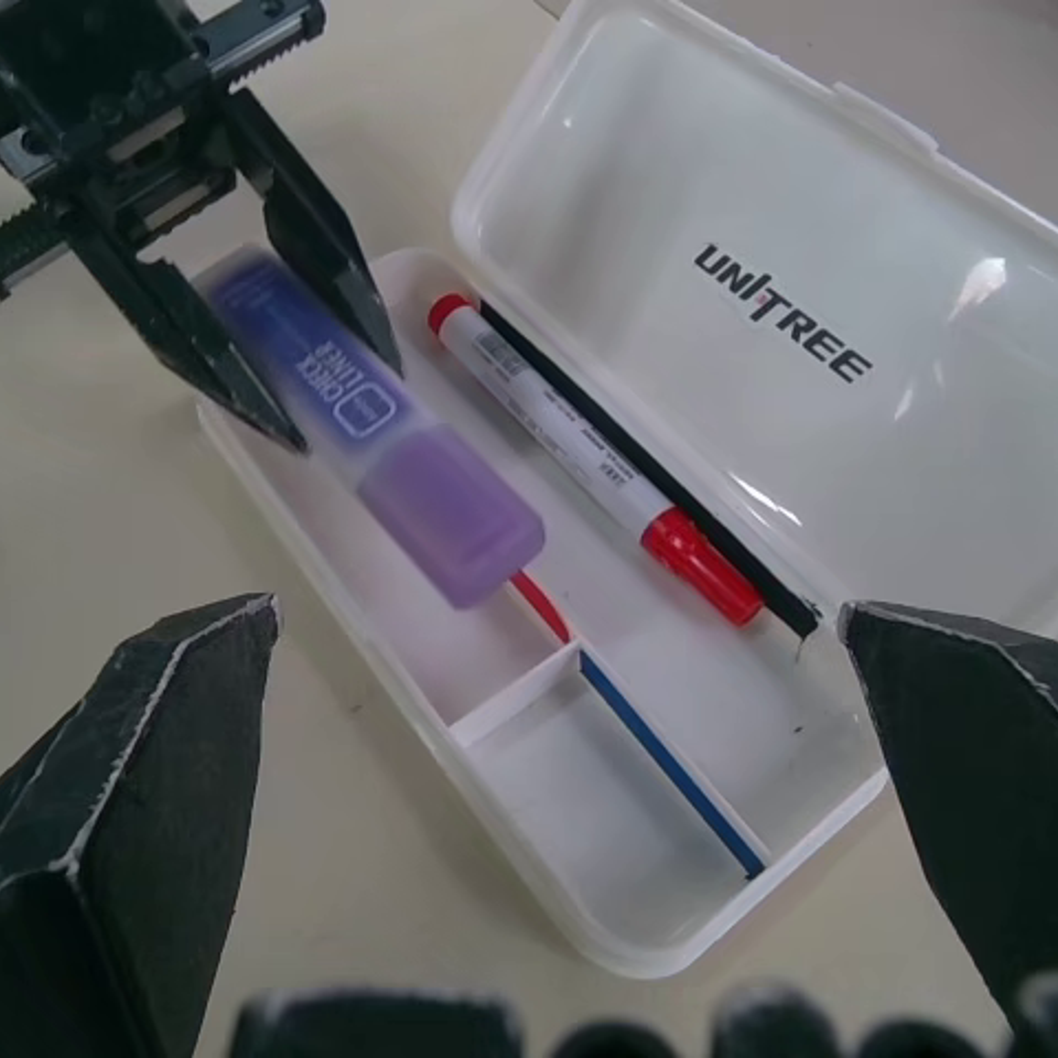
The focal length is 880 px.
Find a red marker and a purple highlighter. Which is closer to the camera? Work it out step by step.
Red marker: at (587, 457), depth ~ 23.1 cm
Purple highlighter: at (426, 486), depth ~ 18.6 cm
Comparison: 18.6 < 23.1
Closer to the camera: purple highlighter
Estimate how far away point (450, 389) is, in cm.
25.4
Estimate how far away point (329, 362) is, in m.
0.202
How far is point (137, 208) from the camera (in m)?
0.200
